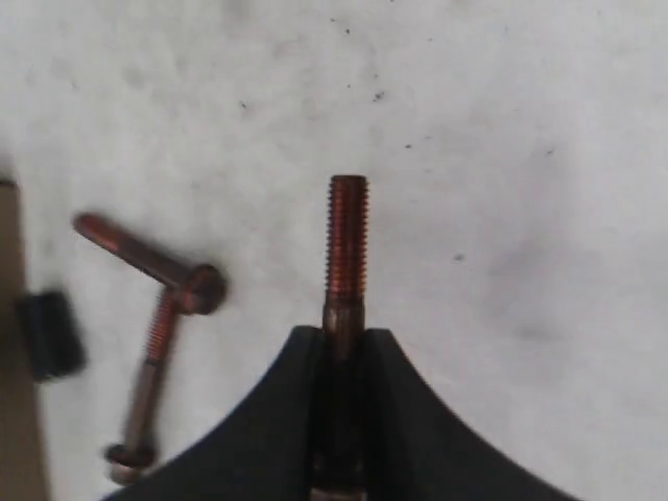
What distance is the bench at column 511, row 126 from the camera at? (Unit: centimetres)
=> 17.0
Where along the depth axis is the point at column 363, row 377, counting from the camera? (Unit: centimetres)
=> 10.6
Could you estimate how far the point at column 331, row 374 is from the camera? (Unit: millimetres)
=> 105
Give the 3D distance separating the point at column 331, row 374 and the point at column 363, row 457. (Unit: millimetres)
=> 18
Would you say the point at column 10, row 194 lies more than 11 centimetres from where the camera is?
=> yes
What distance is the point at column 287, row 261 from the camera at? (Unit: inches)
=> 7.6
